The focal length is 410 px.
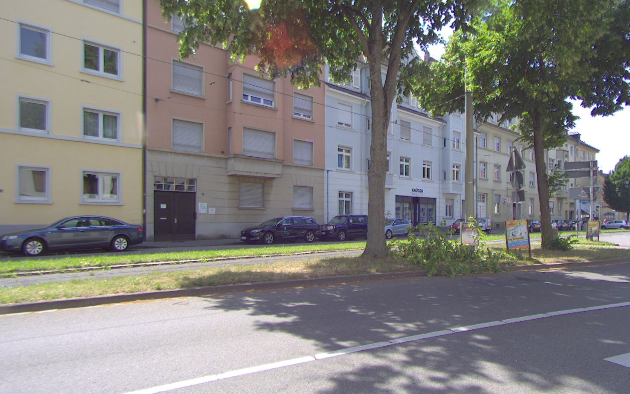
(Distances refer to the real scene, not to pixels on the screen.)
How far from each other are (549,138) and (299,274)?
1402 cm

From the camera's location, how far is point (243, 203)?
86.5 feet

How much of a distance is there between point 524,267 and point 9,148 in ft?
68.1

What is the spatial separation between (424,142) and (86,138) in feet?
96.5

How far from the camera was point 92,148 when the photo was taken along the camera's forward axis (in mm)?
20665

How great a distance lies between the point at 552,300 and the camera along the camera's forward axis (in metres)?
7.03

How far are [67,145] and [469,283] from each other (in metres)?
19.1

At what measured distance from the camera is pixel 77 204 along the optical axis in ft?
66.0

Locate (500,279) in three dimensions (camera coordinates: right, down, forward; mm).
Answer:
(4215, 1804, 9124)

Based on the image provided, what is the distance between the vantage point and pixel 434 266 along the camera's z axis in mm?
10449

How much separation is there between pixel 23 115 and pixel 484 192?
44029 millimetres

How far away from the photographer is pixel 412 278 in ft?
30.2

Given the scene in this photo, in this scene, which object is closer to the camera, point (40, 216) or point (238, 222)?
point (40, 216)

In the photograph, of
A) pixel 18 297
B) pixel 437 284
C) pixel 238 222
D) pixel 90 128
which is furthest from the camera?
pixel 238 222

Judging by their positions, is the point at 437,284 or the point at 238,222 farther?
the point at 238,222

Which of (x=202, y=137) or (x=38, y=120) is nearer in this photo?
(x=38, y=120)

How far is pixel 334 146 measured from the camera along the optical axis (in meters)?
31.7

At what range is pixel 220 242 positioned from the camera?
883 inches

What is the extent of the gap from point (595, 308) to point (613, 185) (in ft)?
256

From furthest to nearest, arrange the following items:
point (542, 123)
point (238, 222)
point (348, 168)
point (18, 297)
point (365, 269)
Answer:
point (348, 168)
point (238, 222)
point (542, 123)
point (365, 269)
point (18, 297)

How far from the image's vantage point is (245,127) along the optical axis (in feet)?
84.3

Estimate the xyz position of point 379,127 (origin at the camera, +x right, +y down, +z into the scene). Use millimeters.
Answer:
(1830, -1867, 11605)

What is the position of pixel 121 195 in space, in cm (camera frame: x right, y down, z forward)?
(-980, -4, 2148)
